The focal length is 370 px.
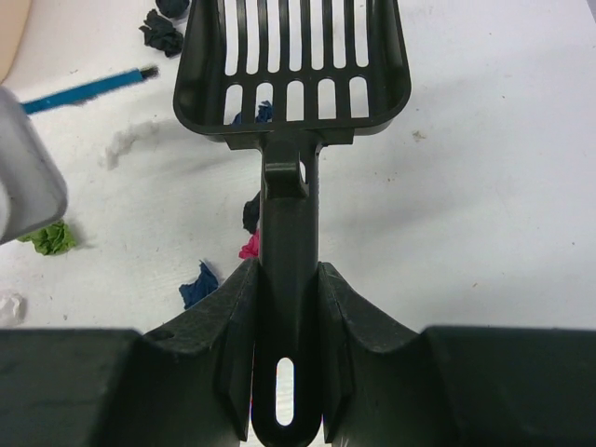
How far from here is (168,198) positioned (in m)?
0.37

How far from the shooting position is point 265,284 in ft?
0.41

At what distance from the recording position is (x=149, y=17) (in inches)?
15.44

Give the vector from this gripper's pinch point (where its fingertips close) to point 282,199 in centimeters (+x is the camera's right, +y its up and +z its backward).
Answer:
(-0.2, 2.7, 1.5)

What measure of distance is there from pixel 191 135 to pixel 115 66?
12.9 cm

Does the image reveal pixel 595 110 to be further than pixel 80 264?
No

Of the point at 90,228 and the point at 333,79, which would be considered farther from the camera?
the point at 90,228

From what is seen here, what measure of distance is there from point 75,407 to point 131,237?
1.227ft

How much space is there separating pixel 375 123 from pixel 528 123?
263mm

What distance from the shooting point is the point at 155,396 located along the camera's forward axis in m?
0.05

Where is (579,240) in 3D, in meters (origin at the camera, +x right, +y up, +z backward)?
(0.243, -0.016, -0.310)

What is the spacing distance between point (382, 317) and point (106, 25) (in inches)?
18.75

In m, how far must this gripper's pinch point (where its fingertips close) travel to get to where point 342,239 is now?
0.20

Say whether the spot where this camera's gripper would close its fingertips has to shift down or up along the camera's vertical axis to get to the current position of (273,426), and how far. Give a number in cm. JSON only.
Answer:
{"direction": "down", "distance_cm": 4.4}

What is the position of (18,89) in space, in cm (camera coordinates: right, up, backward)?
(-32.4, 15.4, -42.2)

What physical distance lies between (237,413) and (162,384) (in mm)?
53

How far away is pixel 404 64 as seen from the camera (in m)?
0.15

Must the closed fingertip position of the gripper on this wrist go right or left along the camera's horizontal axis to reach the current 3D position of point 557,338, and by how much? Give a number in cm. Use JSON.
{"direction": "right", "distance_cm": 2.8}

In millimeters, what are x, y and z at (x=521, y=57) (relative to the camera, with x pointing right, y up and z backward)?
(212, 155, -339)

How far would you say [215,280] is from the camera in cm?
34.5

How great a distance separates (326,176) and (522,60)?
0.21m

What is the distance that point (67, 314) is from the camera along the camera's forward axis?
1.222 feet

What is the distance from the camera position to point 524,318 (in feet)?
1.01

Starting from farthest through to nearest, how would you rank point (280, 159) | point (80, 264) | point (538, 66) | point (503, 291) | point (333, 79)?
1. point (80, 264)
2. point (538, 66)
3. point (503, 291)
4. point (333, 79)
5. point (280, 159)

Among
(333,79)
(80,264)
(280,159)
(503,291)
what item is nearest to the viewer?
(280,159)

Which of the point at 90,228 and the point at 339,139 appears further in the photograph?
the point at 90,228

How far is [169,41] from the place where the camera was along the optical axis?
38.1 cm
